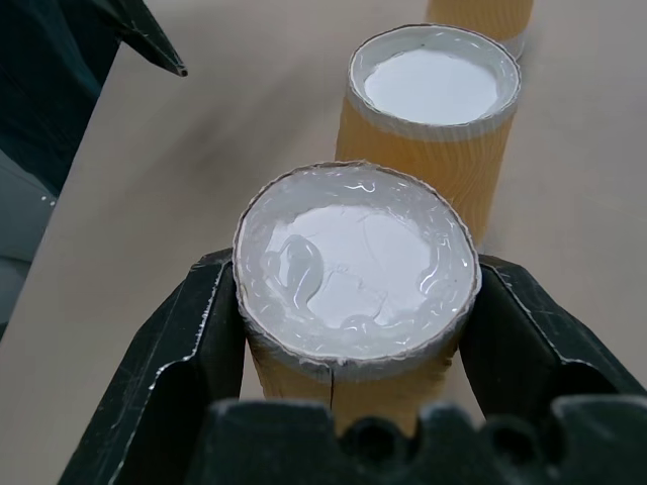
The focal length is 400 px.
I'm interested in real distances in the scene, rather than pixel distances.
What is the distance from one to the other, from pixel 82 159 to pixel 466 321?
0.791ft

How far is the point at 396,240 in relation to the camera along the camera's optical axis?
0.292 ft

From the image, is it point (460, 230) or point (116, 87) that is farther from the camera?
point (116, 87)

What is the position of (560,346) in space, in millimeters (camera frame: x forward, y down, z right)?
(61, 16, 37)

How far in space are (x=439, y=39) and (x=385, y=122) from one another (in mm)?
42

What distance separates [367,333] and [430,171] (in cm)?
6.8

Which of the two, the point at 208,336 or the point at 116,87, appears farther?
the point at 116,87

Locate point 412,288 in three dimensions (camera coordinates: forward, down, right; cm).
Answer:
(8.2, 1.0, 1.9)

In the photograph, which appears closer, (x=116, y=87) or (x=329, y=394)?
(x=329, y=394)

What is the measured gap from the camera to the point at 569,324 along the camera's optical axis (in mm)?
64

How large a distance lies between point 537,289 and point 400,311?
0.03 m

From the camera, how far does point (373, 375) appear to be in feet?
0.24

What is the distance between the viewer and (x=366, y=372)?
0.235 feet

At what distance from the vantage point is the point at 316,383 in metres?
0.07

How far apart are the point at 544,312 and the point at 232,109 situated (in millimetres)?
233

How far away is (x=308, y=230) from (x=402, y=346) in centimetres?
3.3

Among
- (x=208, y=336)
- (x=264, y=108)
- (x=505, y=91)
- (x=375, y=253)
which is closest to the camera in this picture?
(x=208, y=336)

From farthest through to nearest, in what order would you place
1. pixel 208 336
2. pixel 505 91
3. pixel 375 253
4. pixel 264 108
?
1. pixel 264 108
2. pixel 505 91
3. pixel 375 253
4. pixel 208 336

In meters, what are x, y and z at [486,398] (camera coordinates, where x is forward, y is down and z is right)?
(0.079, 0.031, 0.034)

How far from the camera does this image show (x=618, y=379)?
0.06 metres

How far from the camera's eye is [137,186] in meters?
0.22

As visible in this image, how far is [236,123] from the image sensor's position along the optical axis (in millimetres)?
249

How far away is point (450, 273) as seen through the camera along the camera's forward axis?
0.08m
